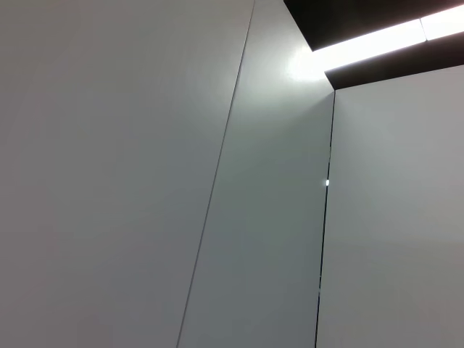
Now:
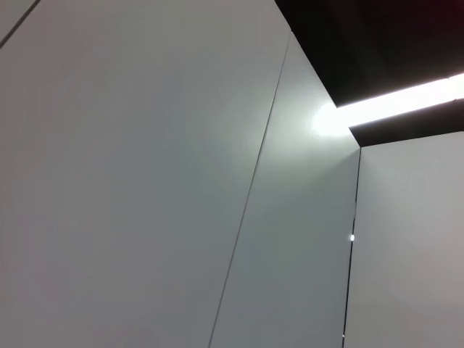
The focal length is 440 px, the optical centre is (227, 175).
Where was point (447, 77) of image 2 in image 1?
[416, 19]
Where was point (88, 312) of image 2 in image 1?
[62, 269]
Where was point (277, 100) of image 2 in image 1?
[249, 42]
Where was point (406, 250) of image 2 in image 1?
[380, 192]
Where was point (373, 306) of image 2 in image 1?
[348, 247]
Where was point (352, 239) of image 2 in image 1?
[327, 184]
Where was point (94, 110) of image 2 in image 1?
[51, 53]
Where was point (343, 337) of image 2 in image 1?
[320, 277]
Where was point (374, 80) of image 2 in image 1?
[346, 21]
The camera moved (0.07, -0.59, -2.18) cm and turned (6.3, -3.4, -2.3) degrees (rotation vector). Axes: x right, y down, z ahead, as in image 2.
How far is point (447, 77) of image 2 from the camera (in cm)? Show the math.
Same point in image 1: (416, 19)
Lens distortion: small
Without the rotation = (416, 19) rotated by (-6.3, 3.4, 2.3) degrees = (446, 76)
Shift in x = 446 - 447 = -1 px, too small to triangulate
Depth by eye ≈ 244.9 cm
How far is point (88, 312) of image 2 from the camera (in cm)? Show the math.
Same point in image 1: (62, 269)
Lens distortion: small
Without the rotation = (62, 269) rotated by (-6.3, 3.4, 2.3) degrees = (82, 312)
Shift in x = 82 - 88 = -6 px, too small to triangulate
Depth by eye ≈ 44.1 cm
